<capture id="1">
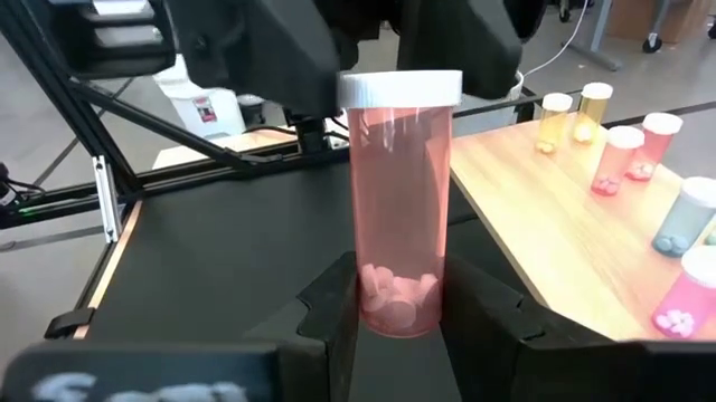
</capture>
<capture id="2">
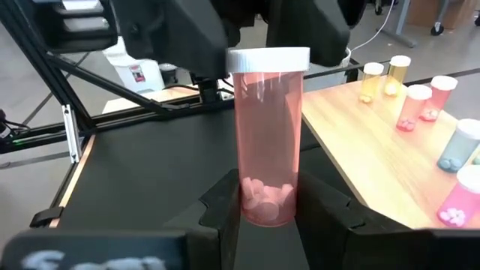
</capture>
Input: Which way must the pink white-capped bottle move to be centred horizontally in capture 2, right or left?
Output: Left
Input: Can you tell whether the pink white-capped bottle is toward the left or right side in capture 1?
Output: Right
